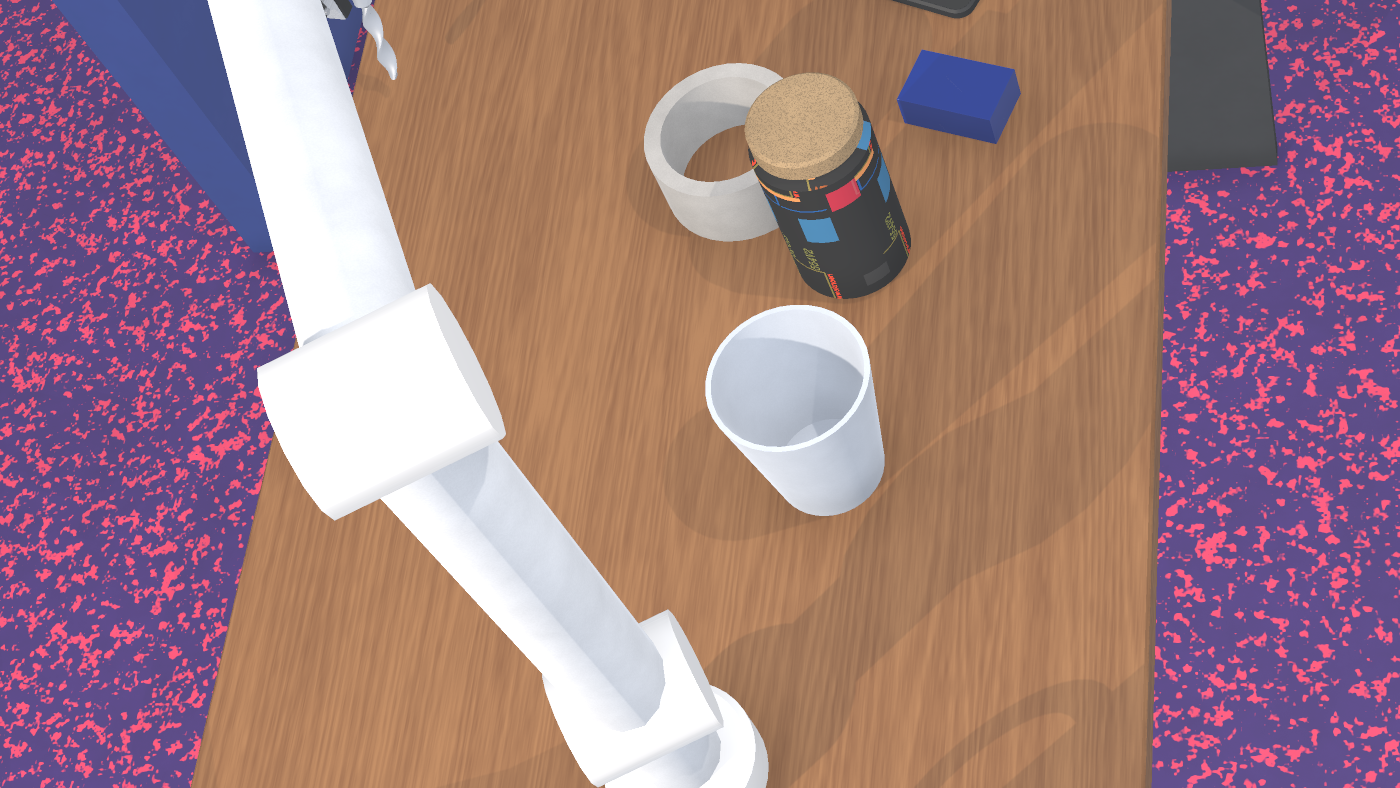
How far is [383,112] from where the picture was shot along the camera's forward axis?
4.953 ft

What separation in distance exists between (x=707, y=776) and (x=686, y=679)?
0.321 ft

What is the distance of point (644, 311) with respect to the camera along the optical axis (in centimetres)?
137.2

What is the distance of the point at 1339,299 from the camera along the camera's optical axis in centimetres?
225.5

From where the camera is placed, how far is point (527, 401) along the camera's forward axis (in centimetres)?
136.3

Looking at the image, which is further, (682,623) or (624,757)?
(682,623)

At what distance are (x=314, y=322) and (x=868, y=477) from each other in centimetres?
47.4

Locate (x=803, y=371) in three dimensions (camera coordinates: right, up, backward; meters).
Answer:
(0.057, 0.012, -1.263)

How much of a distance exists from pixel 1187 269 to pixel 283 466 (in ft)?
3.941

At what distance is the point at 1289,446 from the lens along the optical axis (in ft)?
7.191

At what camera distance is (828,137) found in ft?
4.024

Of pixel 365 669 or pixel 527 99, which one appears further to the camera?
pixel 527 99

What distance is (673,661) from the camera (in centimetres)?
109.3

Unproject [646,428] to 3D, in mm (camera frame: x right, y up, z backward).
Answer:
(-31, -20, -1331)

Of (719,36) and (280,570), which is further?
(719,36)

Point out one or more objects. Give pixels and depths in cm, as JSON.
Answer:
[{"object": "cup", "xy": [797, 401], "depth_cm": 128.0}]

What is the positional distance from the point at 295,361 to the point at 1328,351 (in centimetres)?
159.9

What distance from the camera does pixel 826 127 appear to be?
1.230 m
